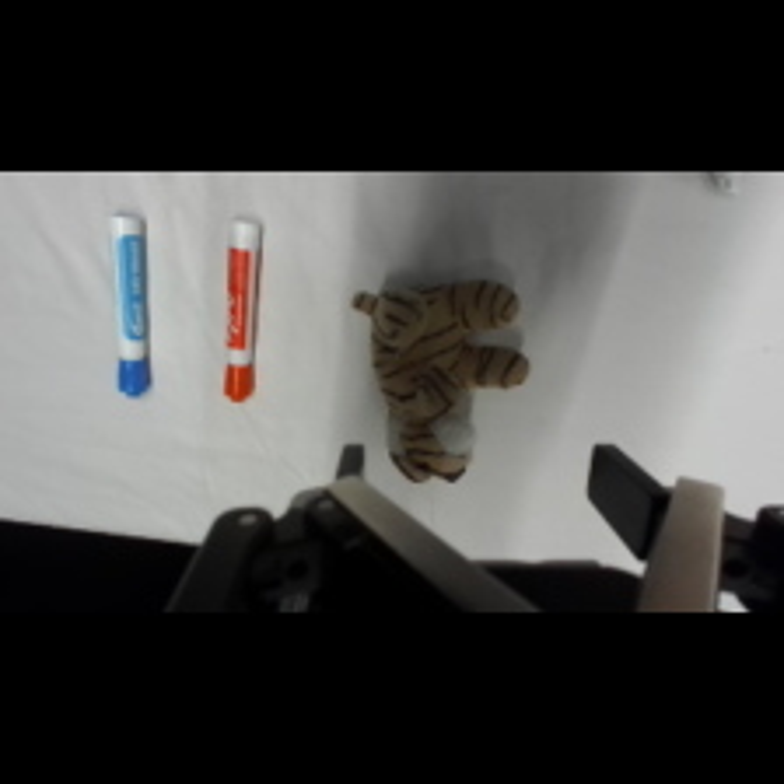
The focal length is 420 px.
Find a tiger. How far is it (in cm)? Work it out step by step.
Pixel: (439, 376)
Edge pixels: (433, 288), (464, 471)
Apparent size = √((464 - 433)² + (471 - 288)²) = 186 px
Physical size ≈ 12.0 cm
Depth = focal length × physical size / apparent size = 420 × 12.0 / 186 = 27.1 cm
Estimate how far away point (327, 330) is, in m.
0.294
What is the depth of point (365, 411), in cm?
31.4
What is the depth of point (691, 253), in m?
0.269
